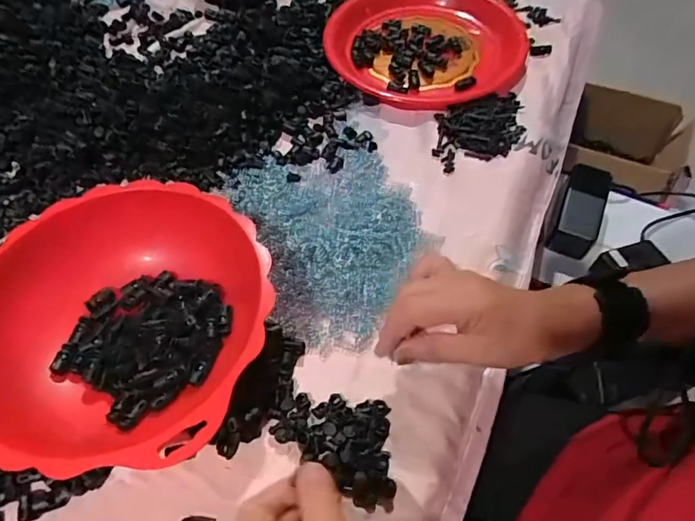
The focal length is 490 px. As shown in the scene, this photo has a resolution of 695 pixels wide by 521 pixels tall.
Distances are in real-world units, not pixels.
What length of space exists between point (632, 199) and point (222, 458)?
68.1 cm

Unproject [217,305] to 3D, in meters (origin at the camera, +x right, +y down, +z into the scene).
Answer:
(-0.115, 0.040, 0.430)

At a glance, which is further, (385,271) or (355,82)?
(355,82)

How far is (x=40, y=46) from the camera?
2.116 ft

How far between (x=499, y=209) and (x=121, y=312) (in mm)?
386

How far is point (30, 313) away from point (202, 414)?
0.662 ft

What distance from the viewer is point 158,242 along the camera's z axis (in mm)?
463

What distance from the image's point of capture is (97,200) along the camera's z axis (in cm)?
43.8

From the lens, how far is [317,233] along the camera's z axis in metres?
0.49

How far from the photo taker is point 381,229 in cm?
48.7

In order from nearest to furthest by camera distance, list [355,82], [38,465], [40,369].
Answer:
[38,465], [40,369], [355,82]

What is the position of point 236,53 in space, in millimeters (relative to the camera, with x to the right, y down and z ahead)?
(-147, -275, 656)

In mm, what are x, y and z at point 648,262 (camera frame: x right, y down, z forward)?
(382, 3, 643)

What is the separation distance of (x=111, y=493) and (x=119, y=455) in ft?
0.26

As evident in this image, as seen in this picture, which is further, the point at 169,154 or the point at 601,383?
the point at 169,154

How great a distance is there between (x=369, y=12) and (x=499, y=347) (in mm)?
551

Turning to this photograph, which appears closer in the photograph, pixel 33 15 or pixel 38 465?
pixel 38 465

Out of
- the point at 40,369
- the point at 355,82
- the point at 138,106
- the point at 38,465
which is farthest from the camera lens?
the point at 355,82

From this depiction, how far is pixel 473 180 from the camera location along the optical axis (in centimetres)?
54.7

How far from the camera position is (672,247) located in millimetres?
723

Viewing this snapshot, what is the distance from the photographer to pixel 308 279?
46.0 cm

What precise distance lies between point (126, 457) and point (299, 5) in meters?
0.66

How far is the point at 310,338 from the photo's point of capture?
43.7 centimetres
